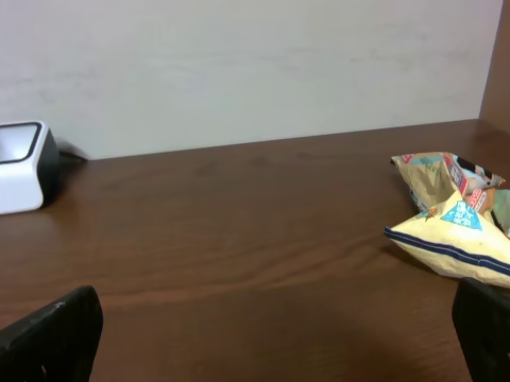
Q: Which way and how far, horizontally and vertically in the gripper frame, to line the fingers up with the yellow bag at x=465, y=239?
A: right 15.7 cm / down 8.1 cm
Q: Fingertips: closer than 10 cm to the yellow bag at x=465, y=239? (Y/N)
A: N
